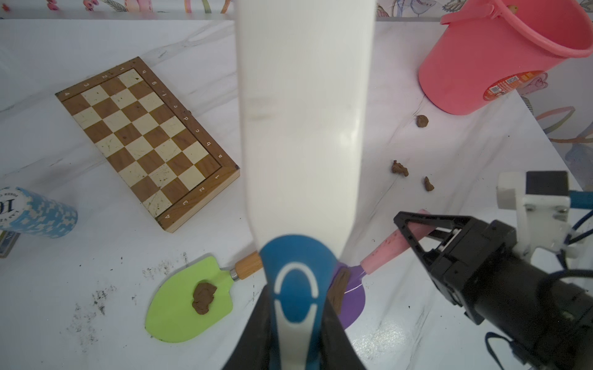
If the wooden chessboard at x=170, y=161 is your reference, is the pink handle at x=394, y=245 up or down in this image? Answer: down
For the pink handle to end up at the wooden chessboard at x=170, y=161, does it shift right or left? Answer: left
